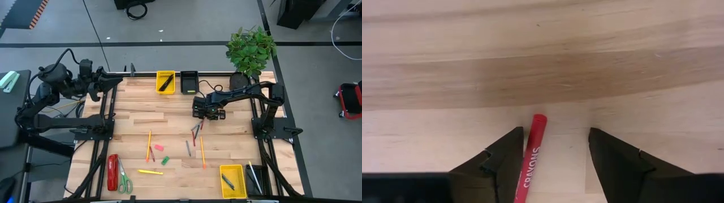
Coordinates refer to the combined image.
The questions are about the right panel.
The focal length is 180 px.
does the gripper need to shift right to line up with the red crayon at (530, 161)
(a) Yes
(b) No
b
